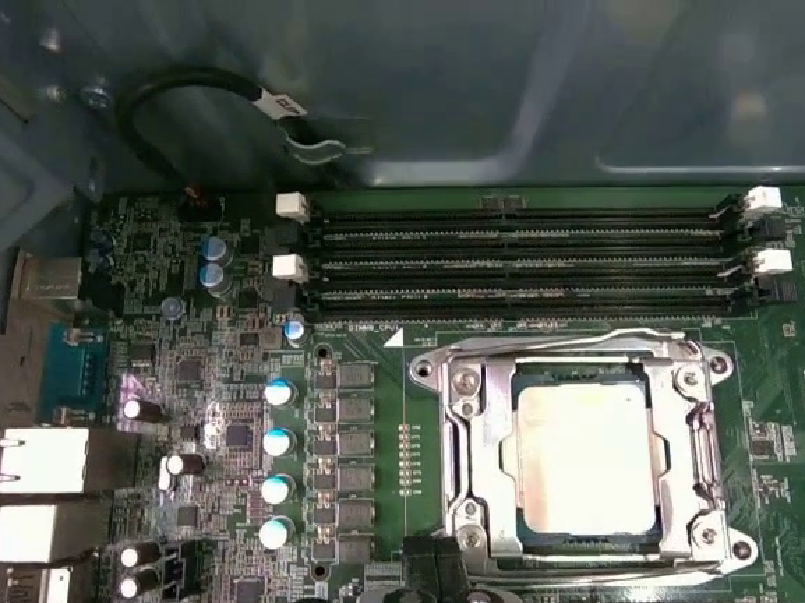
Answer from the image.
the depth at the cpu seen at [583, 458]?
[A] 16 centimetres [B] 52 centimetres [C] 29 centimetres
A
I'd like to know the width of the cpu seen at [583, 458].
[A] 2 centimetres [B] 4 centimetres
B
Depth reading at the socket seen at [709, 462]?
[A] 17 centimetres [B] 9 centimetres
A
